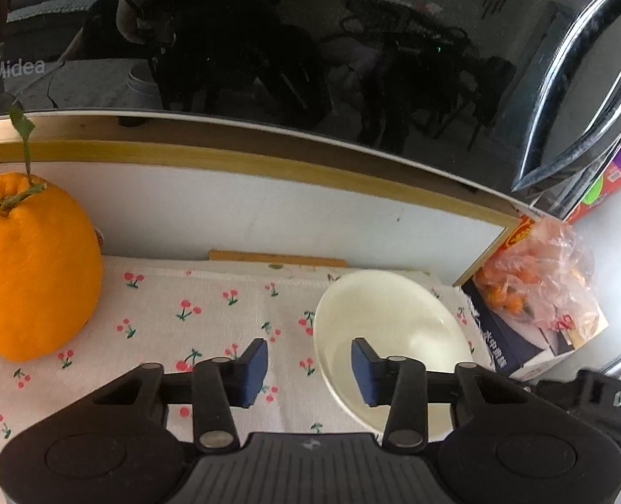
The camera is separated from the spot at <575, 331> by 19.5 inches.
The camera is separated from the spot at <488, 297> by 17.8 inches.
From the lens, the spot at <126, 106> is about 4.3 inches away.
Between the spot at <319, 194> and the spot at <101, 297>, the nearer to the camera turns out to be the spot at <101, 297>.
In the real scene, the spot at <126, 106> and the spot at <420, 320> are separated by 8.6 inches, point to point.
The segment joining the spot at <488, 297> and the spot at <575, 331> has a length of 11.8 inches.
